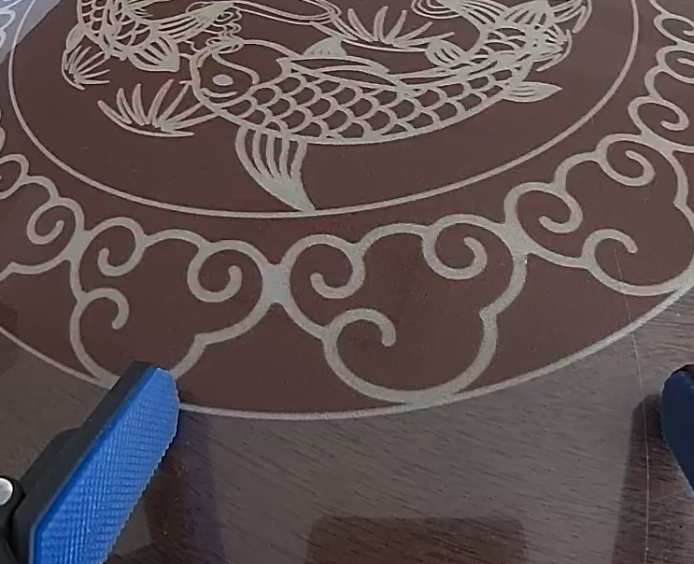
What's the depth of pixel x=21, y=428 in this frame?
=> approx. 0.121 m
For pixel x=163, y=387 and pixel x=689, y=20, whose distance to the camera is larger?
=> pixel x=689, y=20
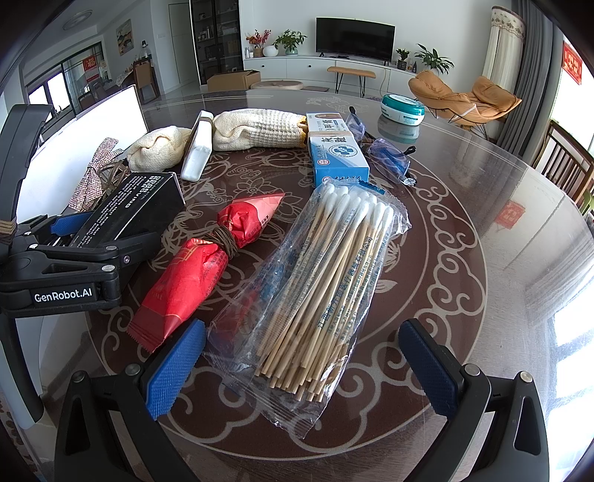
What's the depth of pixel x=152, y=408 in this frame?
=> approx. 0.050 m
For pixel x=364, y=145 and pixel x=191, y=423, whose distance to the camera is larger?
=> pixel x=364, y=145
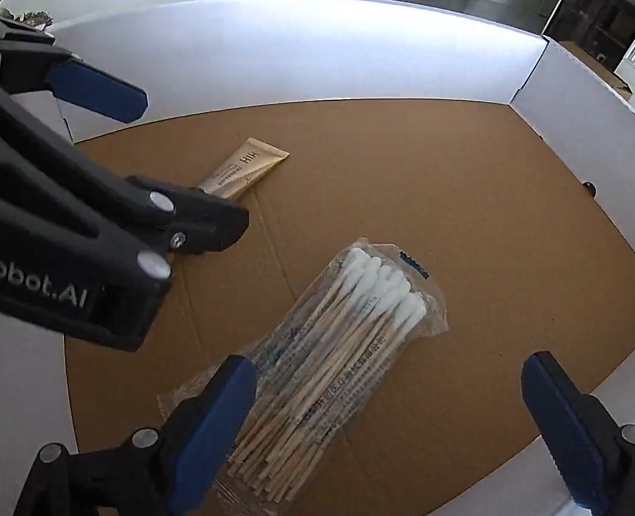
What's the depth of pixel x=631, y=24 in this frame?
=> approx. 1.660 m
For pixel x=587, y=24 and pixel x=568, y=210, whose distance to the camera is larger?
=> pixel x=587, y=24
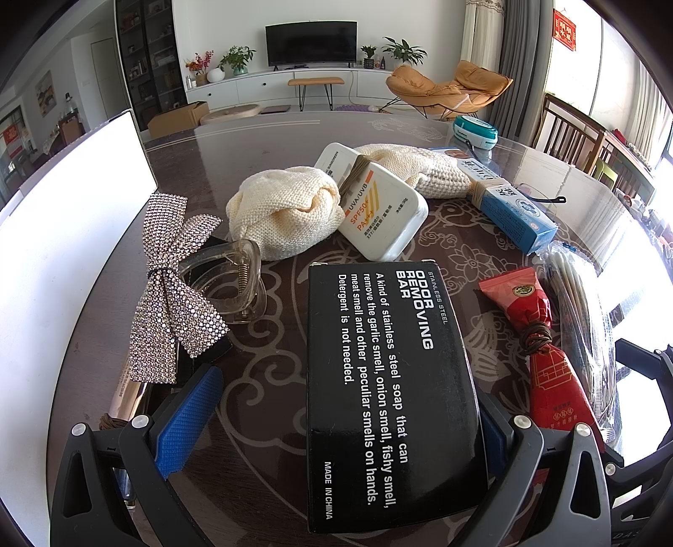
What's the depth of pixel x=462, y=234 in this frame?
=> approx. 0.172 m
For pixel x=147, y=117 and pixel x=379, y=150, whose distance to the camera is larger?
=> pixel x=147, y=117
